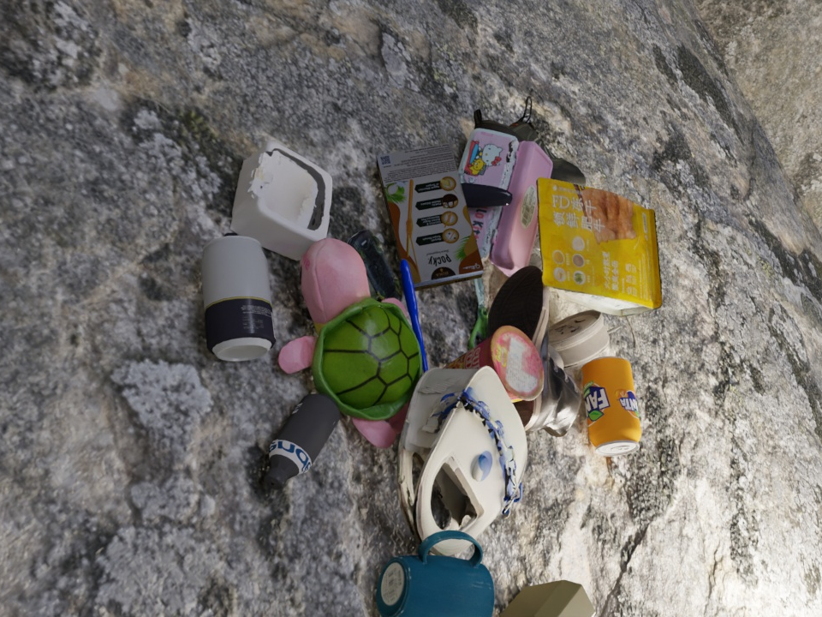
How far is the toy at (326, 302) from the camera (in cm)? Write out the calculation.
Opposite edges: (323, 239), (388, 447)
Physical size across the view ≈ 24.2 cm
Apparent size = √((388 − 323)² + (447 − 239)²) = 218 px
Focal length ≈ 790 px
Distance = focal length × physical size ÷ apparent size = 790 × 24.2 ÷ 218 = 87.7 cm
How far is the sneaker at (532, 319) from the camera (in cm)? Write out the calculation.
Opposite edges: (509, 276), (560, 436)
Physical size across the view ≈ 23.4 cm
Apparent size = √((560 − 509)² + (436 − 276)²) = 168 px
Distance = focal length × physical size ÷ apparent size = 790 × 23.4 ÷ 168 = 110.0 cm
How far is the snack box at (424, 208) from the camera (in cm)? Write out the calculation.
Opposite edges: (414, 149), (445, 283)
Physical size across the view ≈ 18.2 cm
Apparent size = √((445 − 414)² + (283 − 149)²) = 138 px
Distance = focal length × physical size ÷ apparent size = 790 × 18.2 ÷ 138 = 104.2 cm
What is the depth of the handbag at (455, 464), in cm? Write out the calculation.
Opposite edges: (471, 368), (473, 537)
Physical size across the view ≈ 19.1 cm
Apparent size = √((473 − 471)² + (537 − 368)²) = 169 px
Distance = focal length × physical size ÷ apparent size = 790 × 19.1 ÷ 169 = 89.3 cm
